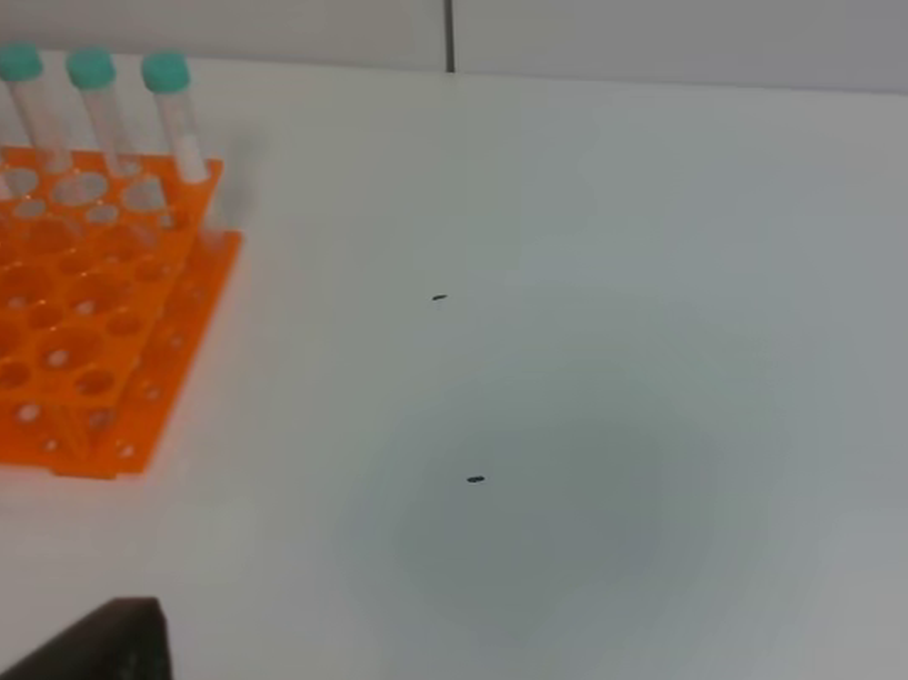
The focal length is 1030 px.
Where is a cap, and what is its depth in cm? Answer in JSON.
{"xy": [167, 75], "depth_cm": 49.6}
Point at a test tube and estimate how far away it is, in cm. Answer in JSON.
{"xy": [17, 63], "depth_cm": 48.3}
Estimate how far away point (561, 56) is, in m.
0.70
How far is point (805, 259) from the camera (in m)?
0.58
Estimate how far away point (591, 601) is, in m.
0.43
